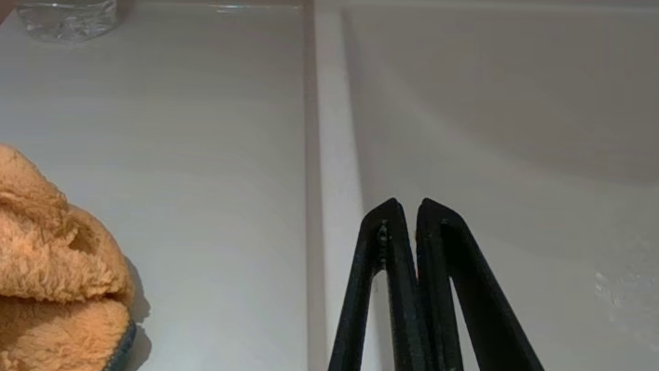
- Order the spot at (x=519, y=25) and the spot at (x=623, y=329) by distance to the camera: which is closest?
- the spot at (x=623, y=329)
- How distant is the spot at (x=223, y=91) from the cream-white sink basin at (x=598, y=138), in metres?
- 0.262 metres
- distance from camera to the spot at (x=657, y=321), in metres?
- 0.302 metres
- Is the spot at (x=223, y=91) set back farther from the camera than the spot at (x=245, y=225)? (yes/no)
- yes
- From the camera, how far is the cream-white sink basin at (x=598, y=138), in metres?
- 0.423 metres
